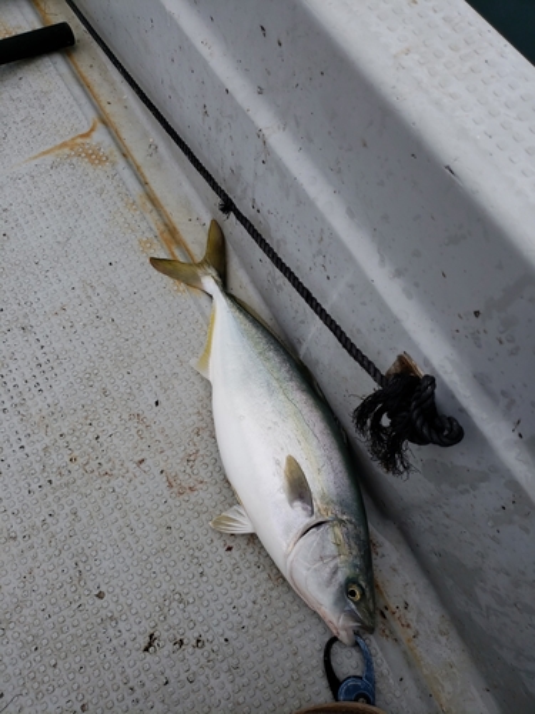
### Do you know how wide the fish at pixel column 281, row 456 is, in m? Answer in JSON.
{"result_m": 0.167}

### Across, is the blue plastic object bigger than 0.09 m? Answer in JSON.
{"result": false}

### Tell me the actual length of the fish at pixel column 281, row 456. Answer in m. Answer in JSON.
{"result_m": 0.606}

### From this vantage point, how far off is the blue plastic object, in m? Answer in JSON.
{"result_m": 1.086}

